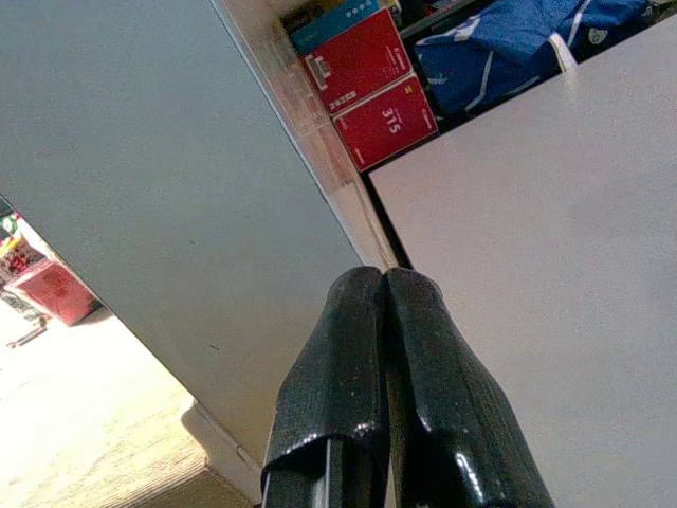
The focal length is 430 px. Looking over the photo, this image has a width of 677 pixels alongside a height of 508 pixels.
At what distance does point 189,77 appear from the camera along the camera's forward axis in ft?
0.37

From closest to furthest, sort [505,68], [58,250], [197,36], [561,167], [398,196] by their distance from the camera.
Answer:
[197,36] → [58,250] → [561,167] → [398,196] → [505,68]

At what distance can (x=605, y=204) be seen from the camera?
35.0 centimetres

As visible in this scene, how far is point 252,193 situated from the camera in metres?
0.13

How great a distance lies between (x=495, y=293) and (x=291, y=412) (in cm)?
29.1

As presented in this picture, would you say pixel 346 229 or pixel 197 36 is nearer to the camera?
pixel 197 36

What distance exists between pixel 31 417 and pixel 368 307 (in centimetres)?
39.5

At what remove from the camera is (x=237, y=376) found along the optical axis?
0.527ft

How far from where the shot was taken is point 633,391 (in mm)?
217

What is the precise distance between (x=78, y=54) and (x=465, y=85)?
695 millimetres

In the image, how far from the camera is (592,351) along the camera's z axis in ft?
0.81

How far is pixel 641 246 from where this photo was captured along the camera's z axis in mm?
294

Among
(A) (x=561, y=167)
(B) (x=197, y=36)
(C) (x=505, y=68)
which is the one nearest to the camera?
(B) (x=197, y=36)

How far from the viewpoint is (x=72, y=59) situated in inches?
4.29

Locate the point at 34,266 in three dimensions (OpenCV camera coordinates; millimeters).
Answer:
(-379, 17, 525)

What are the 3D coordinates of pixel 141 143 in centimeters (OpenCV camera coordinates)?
(-5.6, -3.0, 11.9)

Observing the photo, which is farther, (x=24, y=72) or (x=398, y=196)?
(x=398, y=196)

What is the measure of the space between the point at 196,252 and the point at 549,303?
24.7 centimetres

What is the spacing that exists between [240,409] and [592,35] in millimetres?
769

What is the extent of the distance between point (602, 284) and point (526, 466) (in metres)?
0.27

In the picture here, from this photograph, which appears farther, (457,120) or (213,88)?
(457,120)

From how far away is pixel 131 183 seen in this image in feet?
0.41

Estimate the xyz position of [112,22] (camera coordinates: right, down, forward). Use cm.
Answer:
(-5.7, -5.7, 10.6)
